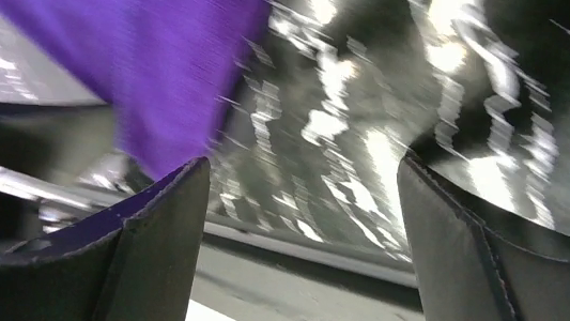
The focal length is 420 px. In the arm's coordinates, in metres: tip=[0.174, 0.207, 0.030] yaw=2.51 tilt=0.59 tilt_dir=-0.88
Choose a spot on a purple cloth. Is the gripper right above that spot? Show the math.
Purple cloth: at (155, 42)
Going straight down, the gripper lands at: (332, 133)
Error right in the image: about -0.076 m
Error up in the image: about 0.024 m
Image right, in the arm's axes = (cos(yaw), sin(yaw)) = (cos(2.51), sin(2.51)) = (-0.807, 0.590)
Image up, in the arm's axes = (-sin(yaw), cos(yaw)) = (-0.590, -0.807)
Move = error right * image right + error up * image up = -0.076 * (-0.807, 0.590) + 0.024 * (-0.590, -0.807) = (0.047, -0.064) m
Goal = tip + move = (0.174, 0.207) + (0.047, -0.064) = (0.221, 0.143) m
Length of the move = sqrt(0.047^2 + (-0.064)^2) = 0.079 m
Lined up (within 0.02 m)? 0.079 >= 0.02, so no
